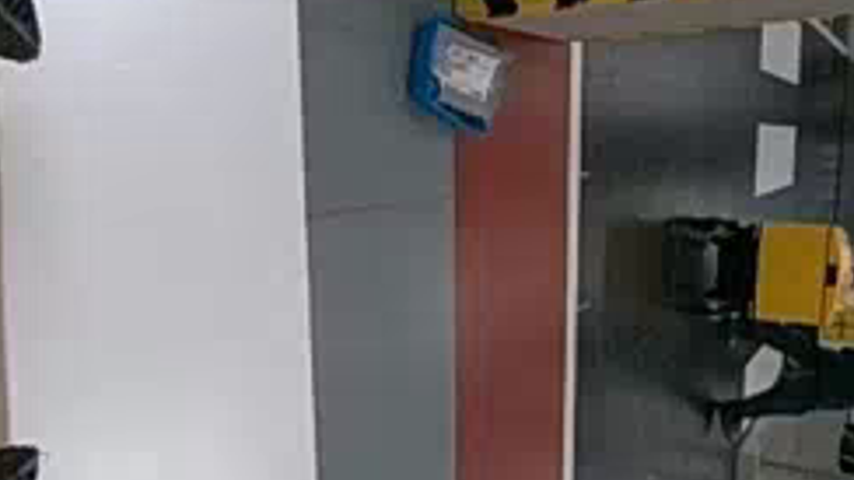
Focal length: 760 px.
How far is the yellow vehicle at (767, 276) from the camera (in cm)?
411.5
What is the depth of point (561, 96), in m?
2.685
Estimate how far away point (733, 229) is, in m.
4.178
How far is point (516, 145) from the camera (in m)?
2.417
